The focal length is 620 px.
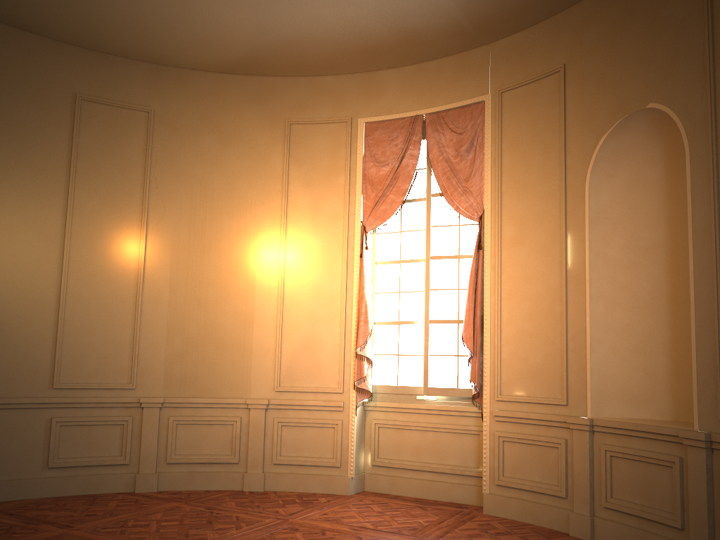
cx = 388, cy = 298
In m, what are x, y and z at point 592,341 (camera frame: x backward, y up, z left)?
(-4.79, -0.33, -1.56)

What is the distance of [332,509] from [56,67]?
15.9 ft

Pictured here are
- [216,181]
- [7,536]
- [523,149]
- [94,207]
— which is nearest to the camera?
[7,536]

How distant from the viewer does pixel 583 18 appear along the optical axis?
16.7ft

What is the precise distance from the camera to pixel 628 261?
16.1ft

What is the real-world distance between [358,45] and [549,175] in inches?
88.1

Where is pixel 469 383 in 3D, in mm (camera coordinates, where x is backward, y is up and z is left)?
(-5544, -754, -716)

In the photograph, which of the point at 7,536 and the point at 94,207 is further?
the point at 94,207

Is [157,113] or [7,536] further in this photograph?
[157,113]

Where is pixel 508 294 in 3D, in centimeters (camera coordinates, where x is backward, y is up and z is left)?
(-543, 4, -104)

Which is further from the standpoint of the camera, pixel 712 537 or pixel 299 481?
pixel 299 481

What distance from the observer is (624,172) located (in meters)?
4.94

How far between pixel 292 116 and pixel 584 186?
3192 mm

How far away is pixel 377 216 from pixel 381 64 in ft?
5.07

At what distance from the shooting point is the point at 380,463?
6.16m

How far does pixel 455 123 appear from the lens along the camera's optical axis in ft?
19.6

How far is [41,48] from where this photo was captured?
5871 mm

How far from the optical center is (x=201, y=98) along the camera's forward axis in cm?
648

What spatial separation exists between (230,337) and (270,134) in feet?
7.07

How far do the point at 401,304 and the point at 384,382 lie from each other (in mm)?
803

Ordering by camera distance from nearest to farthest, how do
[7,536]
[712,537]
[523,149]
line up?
[712,537] < [7,536] < [523,149]

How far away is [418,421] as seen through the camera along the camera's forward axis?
6.05 m

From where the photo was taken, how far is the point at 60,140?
591 cm
